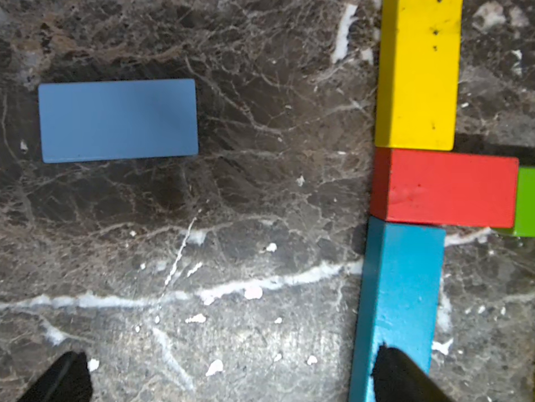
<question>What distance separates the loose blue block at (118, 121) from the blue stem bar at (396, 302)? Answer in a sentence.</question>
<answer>The blue stem bar at (396, 302) lies at a distance from the loose blue block at (118, 121) of about 13.7 cm.</answer>
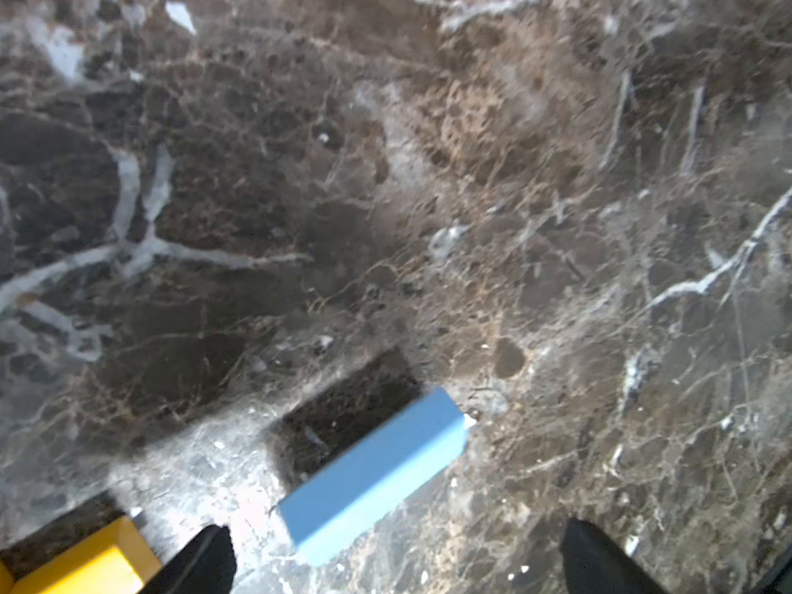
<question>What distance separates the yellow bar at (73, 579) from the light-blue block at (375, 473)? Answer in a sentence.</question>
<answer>The light-blue block at (375, 473) lies at a distance from the yellow bar at (73, 579) of about 7.7 cm.</answer>
